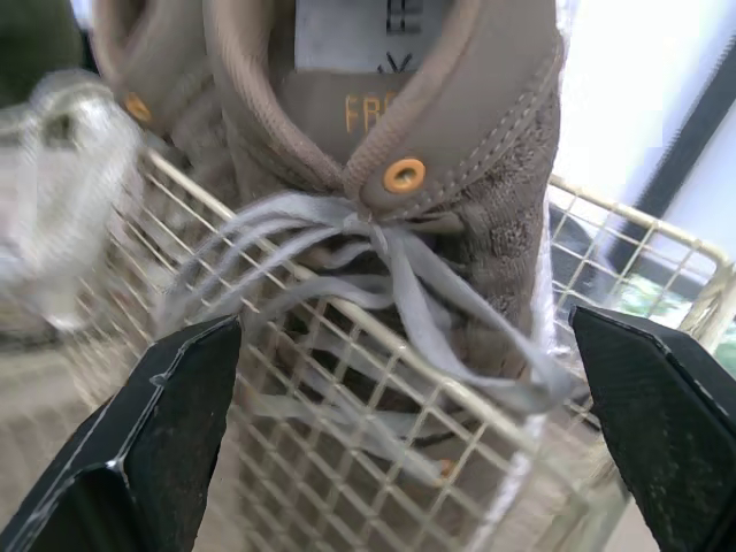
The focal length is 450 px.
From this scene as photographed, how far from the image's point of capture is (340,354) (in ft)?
0.449

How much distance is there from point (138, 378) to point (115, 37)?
0.160 meters

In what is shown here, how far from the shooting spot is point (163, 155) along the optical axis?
193mm

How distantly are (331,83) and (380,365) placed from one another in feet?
0.256

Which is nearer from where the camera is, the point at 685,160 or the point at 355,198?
the point at 355,198

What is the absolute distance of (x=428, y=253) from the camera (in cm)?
10.9

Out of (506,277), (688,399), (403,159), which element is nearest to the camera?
(688,399)

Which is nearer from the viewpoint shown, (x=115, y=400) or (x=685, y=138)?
(x=115, y=400)

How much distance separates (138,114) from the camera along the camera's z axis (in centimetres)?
17.4

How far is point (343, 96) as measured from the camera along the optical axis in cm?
12.0

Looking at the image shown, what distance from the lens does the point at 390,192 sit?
0.095m

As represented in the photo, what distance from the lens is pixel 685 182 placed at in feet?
2.251

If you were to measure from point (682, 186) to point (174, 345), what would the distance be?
2.684 feet

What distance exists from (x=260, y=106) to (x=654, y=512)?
11.0 cm

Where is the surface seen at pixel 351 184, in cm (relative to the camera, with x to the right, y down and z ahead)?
(-0.4, -2.0, 9.4)

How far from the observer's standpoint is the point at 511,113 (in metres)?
0.095

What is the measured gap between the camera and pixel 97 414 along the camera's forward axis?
2.54 inches

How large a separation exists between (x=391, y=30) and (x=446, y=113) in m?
0.042

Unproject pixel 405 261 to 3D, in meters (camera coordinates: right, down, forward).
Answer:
(0.009, -0.004, 0.107)

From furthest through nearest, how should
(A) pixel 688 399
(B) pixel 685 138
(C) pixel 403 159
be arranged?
(B) pixel 685 138 > (C) pixel 403 159 > (A) pixel 688 399

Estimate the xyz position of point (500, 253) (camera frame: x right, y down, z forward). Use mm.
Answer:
(35, -7, 120)

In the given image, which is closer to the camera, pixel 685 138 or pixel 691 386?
pixel 691 386

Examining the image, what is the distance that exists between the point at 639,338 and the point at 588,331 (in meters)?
0.020
